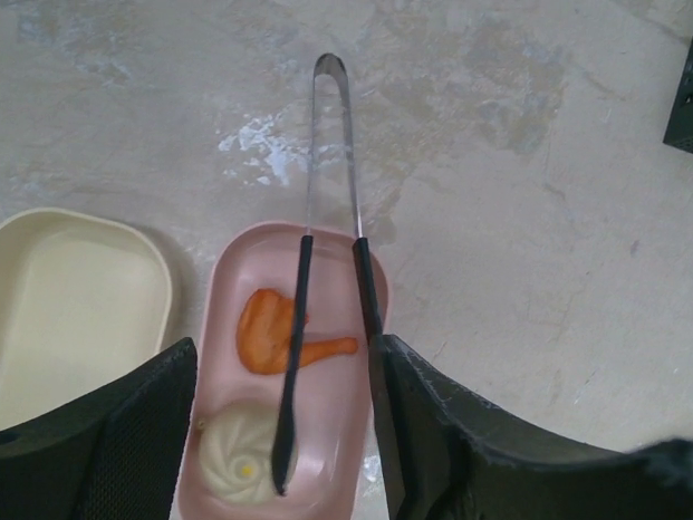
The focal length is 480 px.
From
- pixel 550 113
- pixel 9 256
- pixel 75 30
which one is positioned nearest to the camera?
pixel 9 256

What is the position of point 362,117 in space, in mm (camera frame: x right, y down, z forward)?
(9, -91, 310)

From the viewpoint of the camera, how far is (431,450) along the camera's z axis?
0.288 ft

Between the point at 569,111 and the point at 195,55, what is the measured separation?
24.9cm

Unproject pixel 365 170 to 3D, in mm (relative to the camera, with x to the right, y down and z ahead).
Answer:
(12, -58, 310)

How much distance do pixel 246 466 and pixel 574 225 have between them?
0.260 m

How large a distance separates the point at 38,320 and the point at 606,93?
0.399 m

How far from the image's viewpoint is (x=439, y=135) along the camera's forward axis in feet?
1.044

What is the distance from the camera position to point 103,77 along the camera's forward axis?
0.284 metres

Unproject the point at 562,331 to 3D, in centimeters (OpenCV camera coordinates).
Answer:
(14.6, 4.9, 33.2)

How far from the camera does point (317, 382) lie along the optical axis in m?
0.304

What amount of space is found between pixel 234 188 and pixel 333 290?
8.9 cm

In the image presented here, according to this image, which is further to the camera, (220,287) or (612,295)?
(612,295)

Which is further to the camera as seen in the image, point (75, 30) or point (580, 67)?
point (580, 67)

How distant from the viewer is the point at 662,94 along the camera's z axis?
34.3cm

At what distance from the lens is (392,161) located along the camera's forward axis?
0.313 meters

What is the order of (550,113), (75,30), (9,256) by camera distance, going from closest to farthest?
(9,256)
(75,30)
(550,113)

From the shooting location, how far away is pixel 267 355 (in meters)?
0.279

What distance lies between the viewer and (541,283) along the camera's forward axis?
0.330 m

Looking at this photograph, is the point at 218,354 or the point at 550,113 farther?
the point at 550,113

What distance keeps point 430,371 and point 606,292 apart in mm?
273

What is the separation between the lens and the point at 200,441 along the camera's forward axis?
27.0cm

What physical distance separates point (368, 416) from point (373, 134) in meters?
0.180
